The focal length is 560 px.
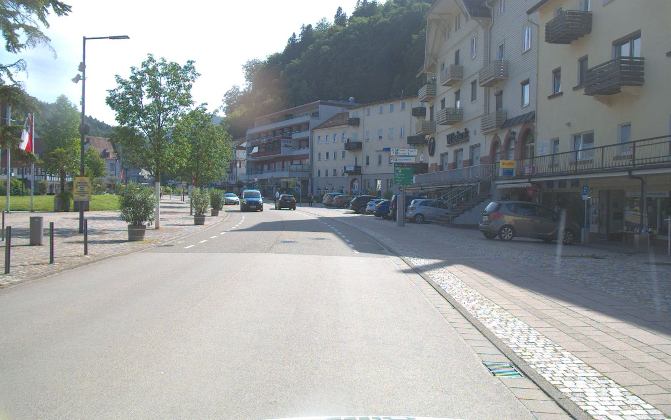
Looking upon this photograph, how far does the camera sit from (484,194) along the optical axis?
33.6 m

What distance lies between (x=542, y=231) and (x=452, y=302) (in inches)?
581

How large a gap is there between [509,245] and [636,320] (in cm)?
1262

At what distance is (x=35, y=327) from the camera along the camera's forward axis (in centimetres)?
679

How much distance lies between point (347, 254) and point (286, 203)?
4271 cm

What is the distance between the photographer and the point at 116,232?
22113 mm

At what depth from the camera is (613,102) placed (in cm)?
2588

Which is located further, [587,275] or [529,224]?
[529,224]

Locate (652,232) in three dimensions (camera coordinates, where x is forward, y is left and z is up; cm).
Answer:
(2280, -1258, -99)

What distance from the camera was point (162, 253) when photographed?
50.7 feet

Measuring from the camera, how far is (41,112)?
49.4 feet

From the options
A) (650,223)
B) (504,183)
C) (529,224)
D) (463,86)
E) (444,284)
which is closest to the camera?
(444,284)

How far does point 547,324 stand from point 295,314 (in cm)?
338

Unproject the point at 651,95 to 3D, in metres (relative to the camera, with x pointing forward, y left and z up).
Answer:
(23.25, -12.80, 4.37)

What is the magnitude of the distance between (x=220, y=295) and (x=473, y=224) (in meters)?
26.0

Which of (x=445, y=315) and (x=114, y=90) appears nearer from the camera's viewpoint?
(x=445, y=315)

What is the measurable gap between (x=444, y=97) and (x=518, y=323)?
151ft

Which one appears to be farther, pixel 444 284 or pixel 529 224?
pixel 529 224

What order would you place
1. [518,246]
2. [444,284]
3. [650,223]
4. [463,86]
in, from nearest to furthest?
1. [444,284]
2. [518,246]
3. [650,223]
4. [463,86]

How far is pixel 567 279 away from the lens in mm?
11529

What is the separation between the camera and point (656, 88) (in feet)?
75.3

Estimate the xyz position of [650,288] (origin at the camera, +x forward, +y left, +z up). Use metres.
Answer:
(10.14, -5.56, -1.41)

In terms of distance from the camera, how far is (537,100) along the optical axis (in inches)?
1314
